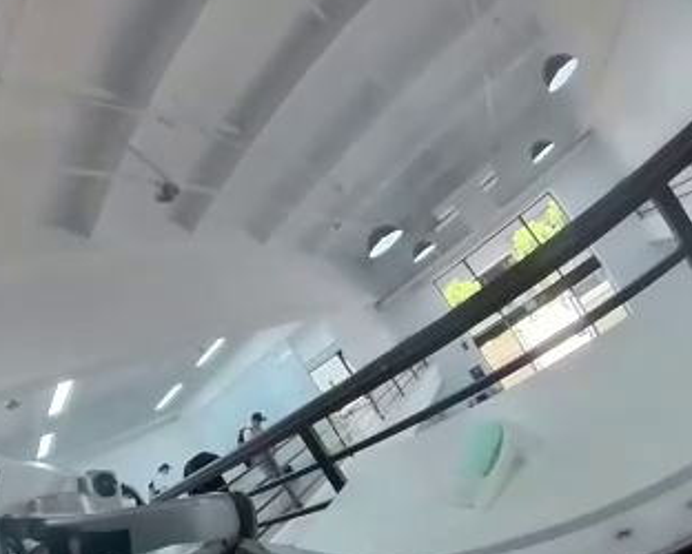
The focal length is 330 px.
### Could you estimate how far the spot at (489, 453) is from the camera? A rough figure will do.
Approximately 0.5 m

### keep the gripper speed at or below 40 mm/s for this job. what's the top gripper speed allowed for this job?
the top gripper speed is 40 mm/s.

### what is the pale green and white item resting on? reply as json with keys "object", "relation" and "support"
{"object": "pale green and white item", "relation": "on", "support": "white surface"}

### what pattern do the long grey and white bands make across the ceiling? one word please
stripes

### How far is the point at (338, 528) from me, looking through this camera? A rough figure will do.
Approximately 0.6 m

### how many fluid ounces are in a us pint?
16 fluid ounces

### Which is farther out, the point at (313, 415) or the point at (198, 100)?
The point at (198, 100)

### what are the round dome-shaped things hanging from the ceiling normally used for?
they're used to light up the room.

